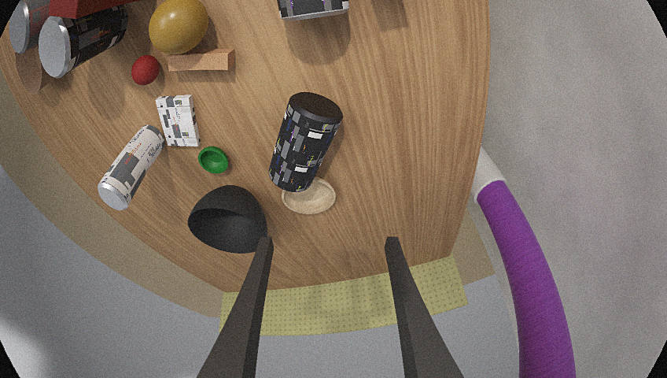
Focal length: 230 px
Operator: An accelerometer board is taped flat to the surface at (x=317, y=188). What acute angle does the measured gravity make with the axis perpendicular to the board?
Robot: 0°
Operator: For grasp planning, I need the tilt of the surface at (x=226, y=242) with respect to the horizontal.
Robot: 78°
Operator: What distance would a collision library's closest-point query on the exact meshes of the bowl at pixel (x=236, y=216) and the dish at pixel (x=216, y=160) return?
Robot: 2.8 centimeters
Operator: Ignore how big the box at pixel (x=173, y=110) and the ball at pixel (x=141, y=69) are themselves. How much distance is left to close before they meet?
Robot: 3.0 centimeters
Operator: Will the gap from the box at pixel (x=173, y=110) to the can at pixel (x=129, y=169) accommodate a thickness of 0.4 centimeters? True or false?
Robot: true
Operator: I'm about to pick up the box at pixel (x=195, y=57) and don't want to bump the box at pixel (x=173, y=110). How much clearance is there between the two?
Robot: 4.3 centimeters
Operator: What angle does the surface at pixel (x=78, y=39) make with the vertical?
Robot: 0°
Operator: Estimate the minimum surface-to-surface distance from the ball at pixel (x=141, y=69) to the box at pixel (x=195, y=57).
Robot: 2.1 centimeters
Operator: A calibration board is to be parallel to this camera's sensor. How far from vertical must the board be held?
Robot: 43°
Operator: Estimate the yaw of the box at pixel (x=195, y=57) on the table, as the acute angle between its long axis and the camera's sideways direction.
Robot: 12°
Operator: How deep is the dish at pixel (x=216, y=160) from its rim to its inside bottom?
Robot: 1.4 centimeters
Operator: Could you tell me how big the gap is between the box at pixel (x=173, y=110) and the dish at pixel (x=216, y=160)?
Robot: 0.8 centimeters
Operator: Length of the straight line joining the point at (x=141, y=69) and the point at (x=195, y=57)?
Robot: 7.5 centimeters
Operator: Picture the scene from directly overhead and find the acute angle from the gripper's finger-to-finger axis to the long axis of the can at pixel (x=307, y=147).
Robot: 69°
